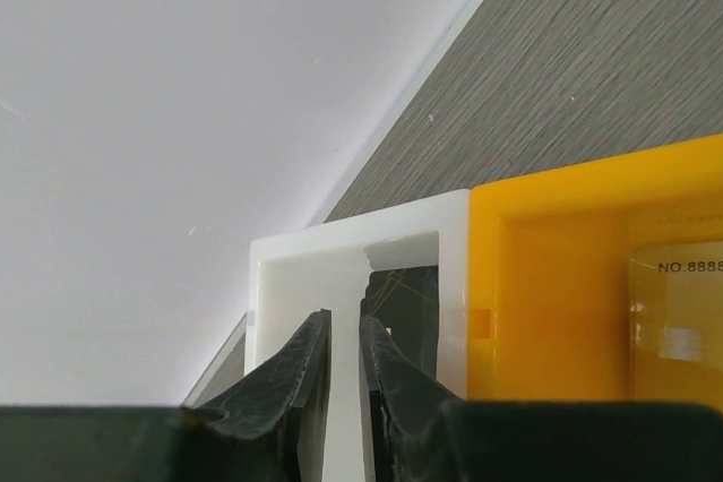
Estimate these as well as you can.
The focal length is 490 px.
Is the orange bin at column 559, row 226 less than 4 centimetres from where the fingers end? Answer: nope
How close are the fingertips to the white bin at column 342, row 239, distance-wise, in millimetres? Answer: The separation between the fingertips and the white bin at column 342, row 239 measures 34 millimetres.
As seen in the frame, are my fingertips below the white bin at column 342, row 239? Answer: Yep.
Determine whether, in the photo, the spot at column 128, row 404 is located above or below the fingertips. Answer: In the photo, the spot at column 128, row 404 is below the fingertips.
